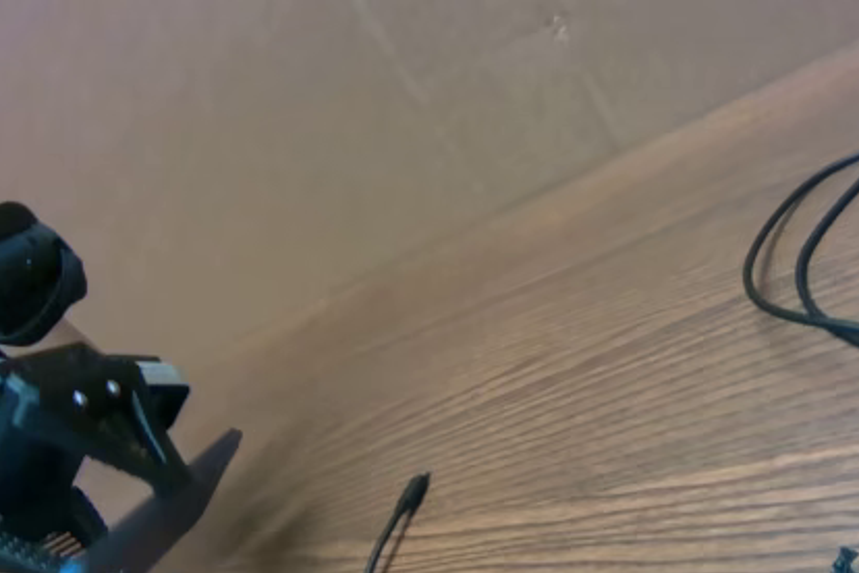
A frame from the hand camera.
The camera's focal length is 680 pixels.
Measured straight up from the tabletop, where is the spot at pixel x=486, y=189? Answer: Approx. 24 mm
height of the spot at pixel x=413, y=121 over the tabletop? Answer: Approx. 112 mm
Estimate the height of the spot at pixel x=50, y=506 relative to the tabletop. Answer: Approx. 119 mm
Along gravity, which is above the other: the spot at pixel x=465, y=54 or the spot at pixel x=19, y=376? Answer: The spot at pixel x=19, y=376
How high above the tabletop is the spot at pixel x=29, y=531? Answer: Approx. 121 mm
